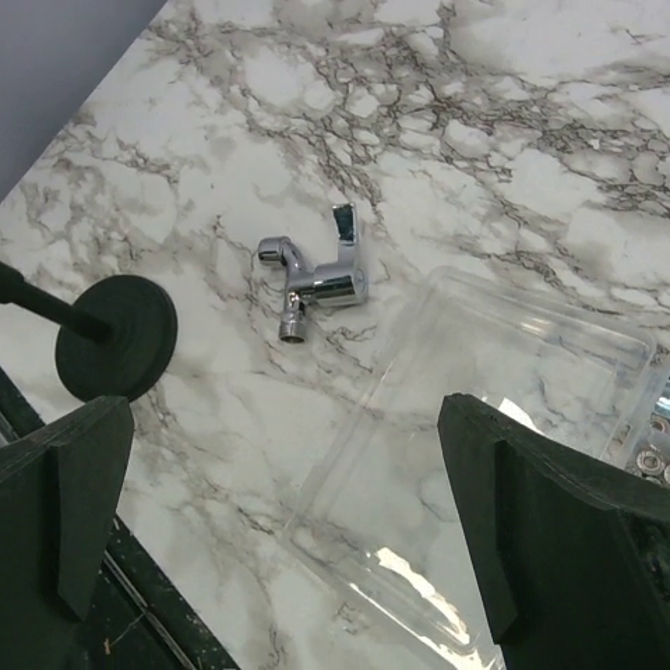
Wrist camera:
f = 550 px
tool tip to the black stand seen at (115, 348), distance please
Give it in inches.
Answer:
12.2
